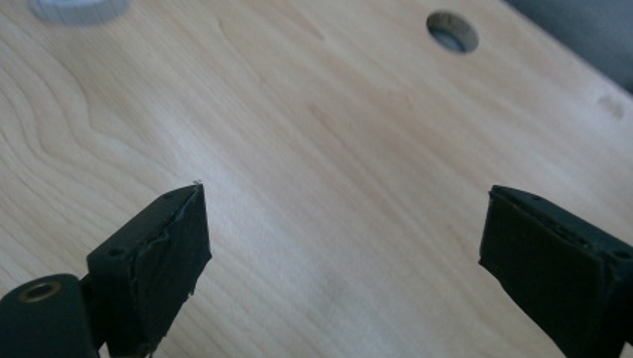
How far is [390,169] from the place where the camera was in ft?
0.704

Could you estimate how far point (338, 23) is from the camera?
258 mm

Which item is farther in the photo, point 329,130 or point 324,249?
point 329,130

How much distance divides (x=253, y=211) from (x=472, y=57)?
23.0 cm

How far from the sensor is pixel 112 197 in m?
0.169

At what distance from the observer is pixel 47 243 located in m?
0.155

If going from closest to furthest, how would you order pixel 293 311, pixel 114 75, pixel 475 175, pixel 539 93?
pixel 293 311
pixel 114 75
pixel 475 175
pixel 539 93

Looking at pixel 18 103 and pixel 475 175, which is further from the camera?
pixel 475 175

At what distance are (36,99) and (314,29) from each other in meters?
0.184

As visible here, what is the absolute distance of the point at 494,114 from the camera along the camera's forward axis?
0.257 metres

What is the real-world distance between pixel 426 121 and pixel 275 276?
0.154m

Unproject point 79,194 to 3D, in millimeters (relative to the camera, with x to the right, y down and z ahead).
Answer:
(-122, 8, 166)

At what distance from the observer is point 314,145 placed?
20.9 cm

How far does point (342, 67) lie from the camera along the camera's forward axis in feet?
0.788

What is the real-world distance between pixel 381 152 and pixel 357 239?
0.206ft

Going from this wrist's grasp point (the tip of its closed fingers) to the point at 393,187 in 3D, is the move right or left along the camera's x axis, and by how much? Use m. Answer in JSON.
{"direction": "right", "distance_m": 0.041}

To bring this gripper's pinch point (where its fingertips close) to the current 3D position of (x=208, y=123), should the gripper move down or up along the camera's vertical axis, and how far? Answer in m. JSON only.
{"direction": "up", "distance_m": 0.041}

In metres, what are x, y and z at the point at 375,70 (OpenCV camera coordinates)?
(0.045, -0.082, 0.247)

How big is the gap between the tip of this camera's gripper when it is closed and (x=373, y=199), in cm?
9.5

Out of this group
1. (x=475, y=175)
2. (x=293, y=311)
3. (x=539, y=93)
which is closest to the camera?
(x=293, y=311)

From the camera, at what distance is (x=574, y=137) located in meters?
0.266

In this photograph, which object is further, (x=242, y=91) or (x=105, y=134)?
(x=242, y=91)

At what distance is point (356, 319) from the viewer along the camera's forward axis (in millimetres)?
174

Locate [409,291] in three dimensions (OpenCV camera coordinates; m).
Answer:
(0.054, 0.065, 0.186)

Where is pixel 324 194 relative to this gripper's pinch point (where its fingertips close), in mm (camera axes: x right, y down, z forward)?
(-4, 3, 85)

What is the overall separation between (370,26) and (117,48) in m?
0.187
